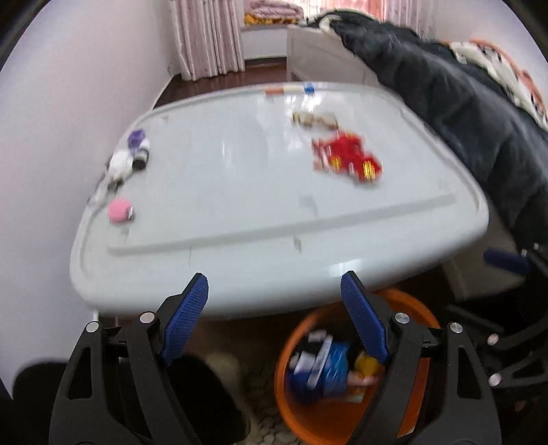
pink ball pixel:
(120, 211)
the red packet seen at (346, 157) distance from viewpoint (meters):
0.258
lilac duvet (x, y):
not in the image
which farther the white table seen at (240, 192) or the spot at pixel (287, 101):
spot at pixel (287, 101)
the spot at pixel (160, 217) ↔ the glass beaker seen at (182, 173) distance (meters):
not in this picture
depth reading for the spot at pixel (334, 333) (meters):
0.383
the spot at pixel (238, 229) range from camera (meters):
0.216
